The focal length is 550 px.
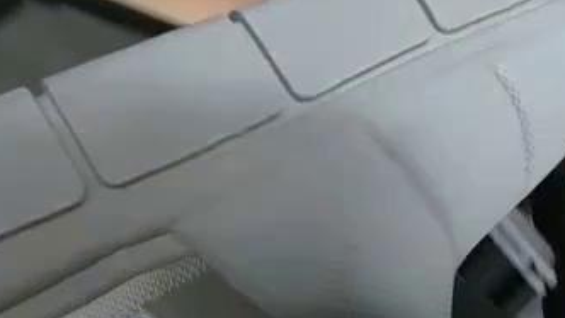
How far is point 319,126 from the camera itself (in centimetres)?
8.3

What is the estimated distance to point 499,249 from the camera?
0.374 meters

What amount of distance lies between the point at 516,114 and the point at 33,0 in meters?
0.421

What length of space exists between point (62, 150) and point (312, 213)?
3.6 cm

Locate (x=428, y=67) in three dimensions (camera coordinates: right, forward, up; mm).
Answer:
(24, 87, 15)

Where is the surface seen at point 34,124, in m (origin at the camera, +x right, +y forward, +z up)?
(-0.034, 0.082, 0.005)

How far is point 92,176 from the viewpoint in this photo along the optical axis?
0.264 feet

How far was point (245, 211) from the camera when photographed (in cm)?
8.1

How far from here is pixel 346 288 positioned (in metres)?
0.079

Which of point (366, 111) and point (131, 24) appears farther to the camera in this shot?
point (131, 24)

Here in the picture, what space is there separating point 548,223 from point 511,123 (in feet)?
1.053

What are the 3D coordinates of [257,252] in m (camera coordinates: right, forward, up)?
(-0.003, 0.080, -0.014)

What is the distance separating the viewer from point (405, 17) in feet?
0.290

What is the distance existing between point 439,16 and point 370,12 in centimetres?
1.2

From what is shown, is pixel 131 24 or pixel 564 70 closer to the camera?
pixel 564 70

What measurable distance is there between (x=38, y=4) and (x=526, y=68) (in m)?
0.418

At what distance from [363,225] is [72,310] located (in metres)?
0.043

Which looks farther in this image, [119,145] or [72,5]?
[72,5]

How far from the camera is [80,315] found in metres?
0.083

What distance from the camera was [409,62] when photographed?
8.7 centimetres

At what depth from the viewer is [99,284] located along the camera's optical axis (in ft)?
0.264
